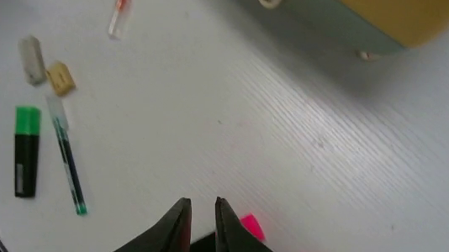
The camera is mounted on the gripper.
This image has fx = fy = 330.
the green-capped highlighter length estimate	10 cm
